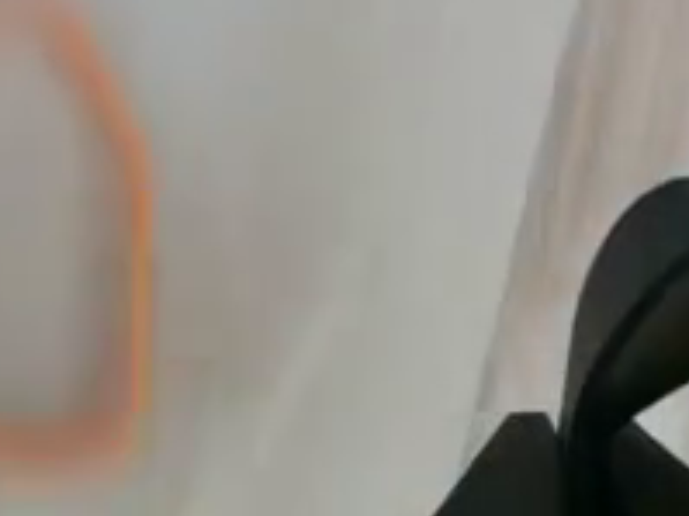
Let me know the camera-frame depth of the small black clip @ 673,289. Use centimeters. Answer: 9.2 centimeters
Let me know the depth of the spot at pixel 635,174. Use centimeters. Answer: 19.9 centimeters
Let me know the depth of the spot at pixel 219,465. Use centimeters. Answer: 17.3 centimeters
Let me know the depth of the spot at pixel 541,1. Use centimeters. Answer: 18.8 centimeters
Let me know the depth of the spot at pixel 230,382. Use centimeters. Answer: 17.2 centimeters
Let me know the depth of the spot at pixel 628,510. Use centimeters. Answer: 8.2 centimeters
